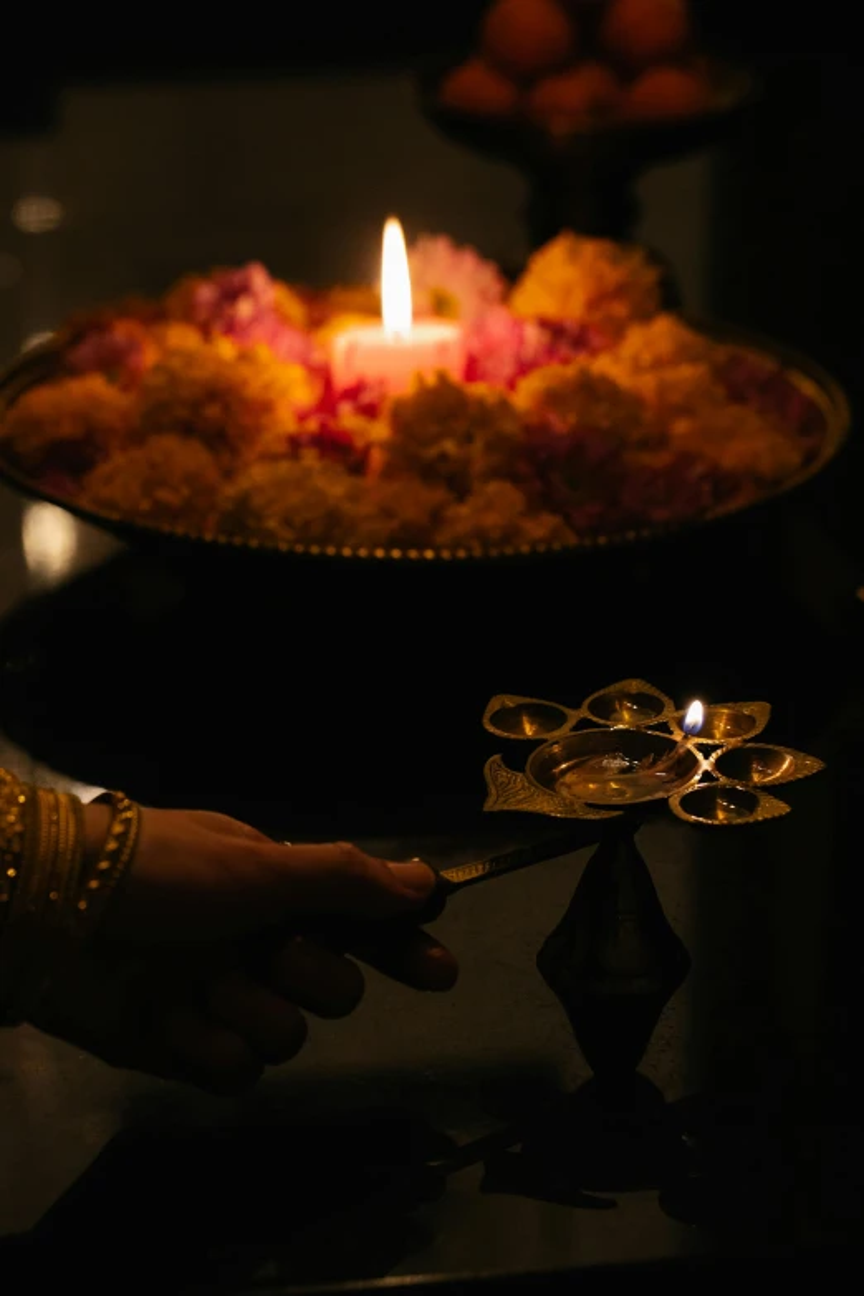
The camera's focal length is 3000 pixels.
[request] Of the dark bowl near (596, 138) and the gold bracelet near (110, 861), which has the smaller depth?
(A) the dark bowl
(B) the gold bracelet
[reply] (B) the gold bracelet
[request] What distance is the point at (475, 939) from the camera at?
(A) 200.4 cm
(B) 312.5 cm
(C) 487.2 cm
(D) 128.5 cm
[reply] (D) 128.5 cm
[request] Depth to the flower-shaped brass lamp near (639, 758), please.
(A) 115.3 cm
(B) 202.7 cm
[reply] (A) 115.3 cm
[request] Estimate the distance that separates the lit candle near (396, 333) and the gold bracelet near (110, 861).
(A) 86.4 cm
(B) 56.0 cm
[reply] (B) 56.0 cm
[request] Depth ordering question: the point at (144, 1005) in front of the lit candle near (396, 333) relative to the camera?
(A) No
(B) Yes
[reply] (B) Yes
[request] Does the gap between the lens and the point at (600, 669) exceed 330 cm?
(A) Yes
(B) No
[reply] (B) No
